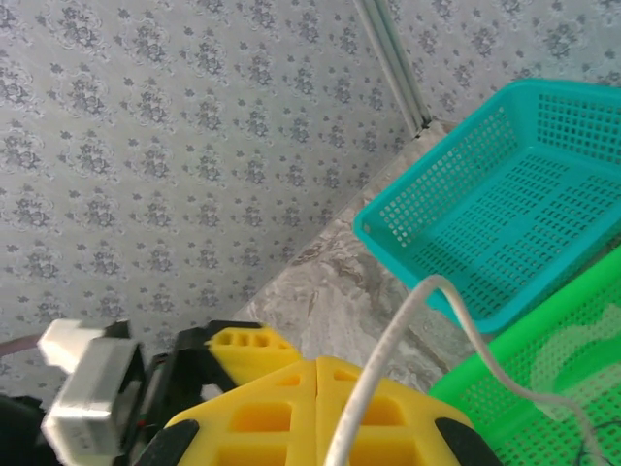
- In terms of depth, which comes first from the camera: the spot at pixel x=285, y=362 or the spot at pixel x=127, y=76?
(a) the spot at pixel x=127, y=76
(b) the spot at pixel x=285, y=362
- (b)
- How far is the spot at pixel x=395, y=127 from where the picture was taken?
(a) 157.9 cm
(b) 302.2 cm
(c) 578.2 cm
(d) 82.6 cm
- (d)
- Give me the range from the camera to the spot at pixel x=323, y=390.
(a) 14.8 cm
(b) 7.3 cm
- (b)
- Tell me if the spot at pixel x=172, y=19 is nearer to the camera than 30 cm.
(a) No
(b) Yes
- (a)
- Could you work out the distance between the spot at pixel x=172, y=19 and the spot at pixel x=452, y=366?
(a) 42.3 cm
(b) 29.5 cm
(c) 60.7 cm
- (c)
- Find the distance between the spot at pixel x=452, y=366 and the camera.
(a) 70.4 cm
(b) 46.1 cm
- (b)
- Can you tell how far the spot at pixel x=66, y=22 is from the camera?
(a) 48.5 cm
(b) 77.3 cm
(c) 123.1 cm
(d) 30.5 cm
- (a)
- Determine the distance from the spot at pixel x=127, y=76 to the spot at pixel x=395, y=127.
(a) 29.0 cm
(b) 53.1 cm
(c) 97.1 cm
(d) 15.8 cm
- (b)
